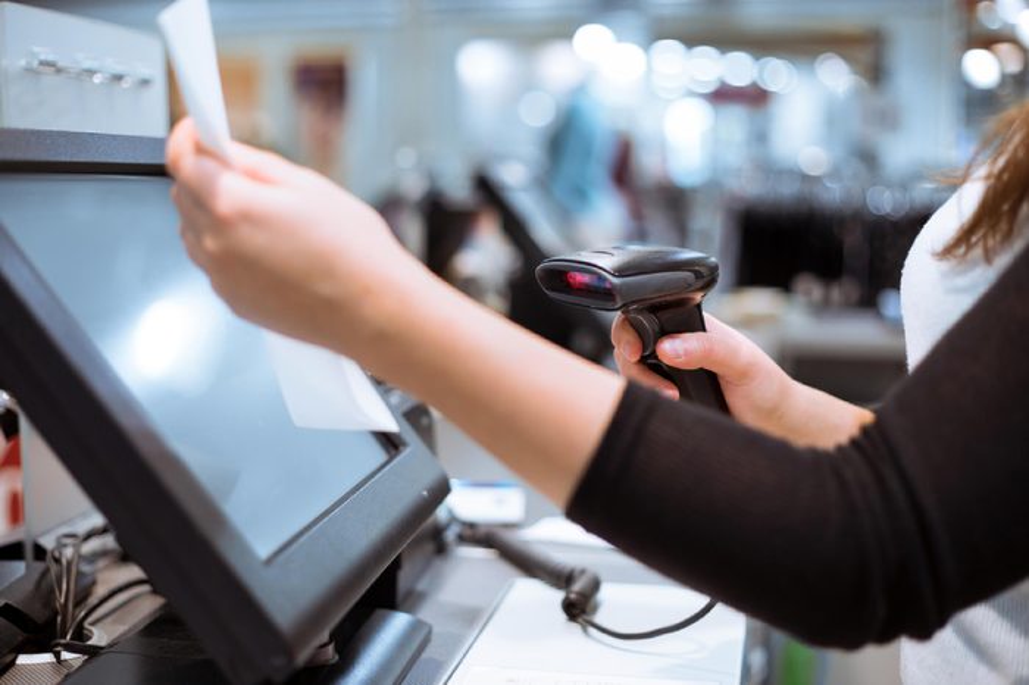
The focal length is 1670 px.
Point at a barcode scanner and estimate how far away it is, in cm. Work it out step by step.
Pixel: (644, 300)
Edges: (575, 253), (728, 406)
Span in the image = sqrt((728 - 575)**2 + (406 - 253)**2) = 216 px
Real span ~ 14.0 cm
Depth = focal length * real span / span in the image = 1670 * 14.0 / 216 = 108.2 cm
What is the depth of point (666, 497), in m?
0.823
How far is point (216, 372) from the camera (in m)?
1.011
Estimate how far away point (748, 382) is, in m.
1.139
